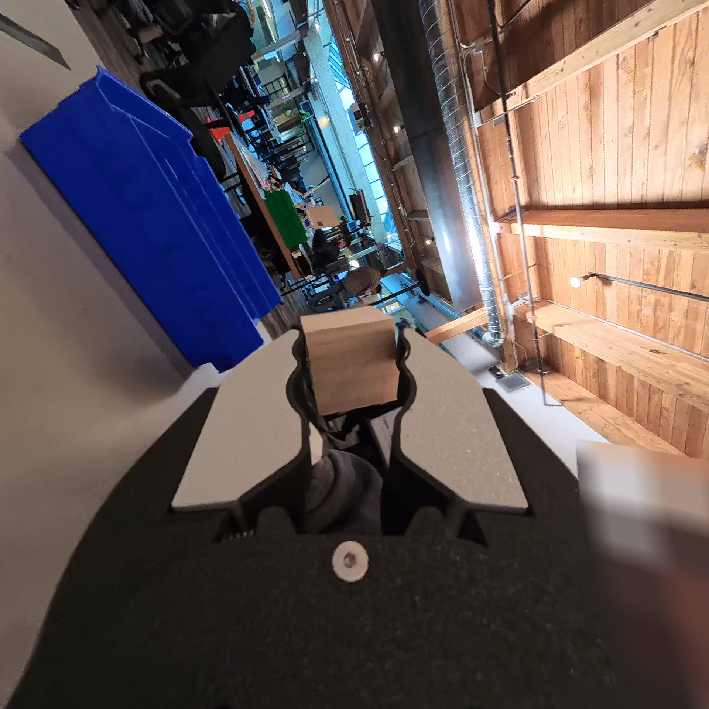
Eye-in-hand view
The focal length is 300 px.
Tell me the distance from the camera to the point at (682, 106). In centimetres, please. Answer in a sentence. From where the picture was taken, the point at (682, 106) is about 198.7 centimetres away.
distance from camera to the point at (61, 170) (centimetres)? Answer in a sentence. The distance from the camera to the point at (61, 170) is 28.2 centimetres.
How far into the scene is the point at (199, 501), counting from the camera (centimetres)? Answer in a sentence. The point at (199, 501) lies at roughly 6.2 centimetres from the camera.
